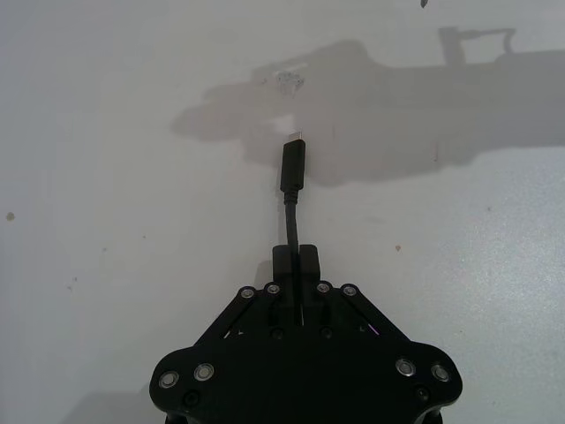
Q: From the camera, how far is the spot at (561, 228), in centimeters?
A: approx. 19.1 centimeters
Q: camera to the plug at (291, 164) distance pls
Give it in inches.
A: approx. 7.8 inches
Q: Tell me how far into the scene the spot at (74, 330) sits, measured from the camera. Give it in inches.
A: approx. 7.5 inches
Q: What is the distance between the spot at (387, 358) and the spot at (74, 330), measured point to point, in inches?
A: approx. 6.7 inches
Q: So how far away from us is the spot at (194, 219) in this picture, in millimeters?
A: approx. 209 millimeters
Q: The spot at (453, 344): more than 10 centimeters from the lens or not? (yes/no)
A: yes
